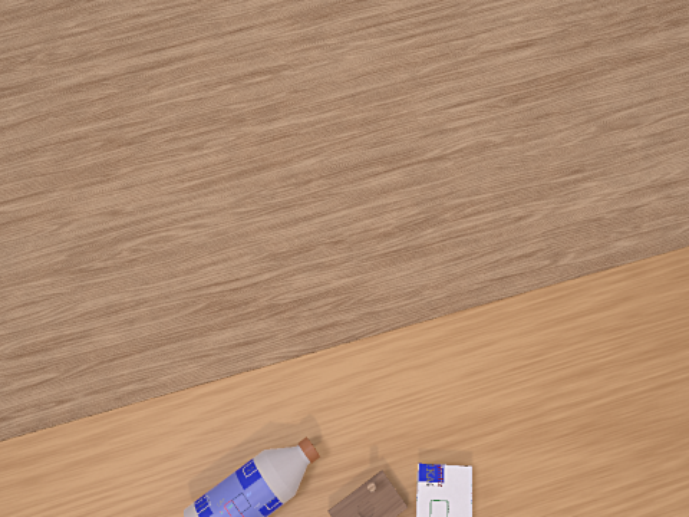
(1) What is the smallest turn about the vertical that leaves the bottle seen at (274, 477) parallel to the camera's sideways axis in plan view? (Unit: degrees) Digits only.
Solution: 36
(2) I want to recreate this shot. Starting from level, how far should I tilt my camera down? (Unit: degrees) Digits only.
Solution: 69
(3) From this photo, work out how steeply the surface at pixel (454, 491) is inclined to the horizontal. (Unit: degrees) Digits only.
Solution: 0
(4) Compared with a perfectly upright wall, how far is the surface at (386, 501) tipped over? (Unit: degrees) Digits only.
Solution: 90
